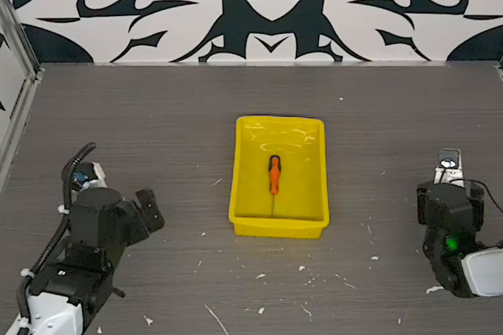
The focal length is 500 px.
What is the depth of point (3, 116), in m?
1.19
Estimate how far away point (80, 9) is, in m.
1.16
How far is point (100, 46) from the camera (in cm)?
124.5
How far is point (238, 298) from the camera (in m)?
0.88
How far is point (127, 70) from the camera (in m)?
1.25
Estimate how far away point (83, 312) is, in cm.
58.6
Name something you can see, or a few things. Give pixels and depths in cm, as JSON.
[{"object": "orange black screwdriver", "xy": [275, 164], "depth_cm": 102.6}, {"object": "yellow plastic bin", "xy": [298, 208], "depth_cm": 99.1}]
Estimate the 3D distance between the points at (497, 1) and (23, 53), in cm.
111.1
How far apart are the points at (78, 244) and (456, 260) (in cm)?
51.1
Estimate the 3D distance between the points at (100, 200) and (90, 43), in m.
0.67
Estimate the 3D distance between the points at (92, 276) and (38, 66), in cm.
80.7
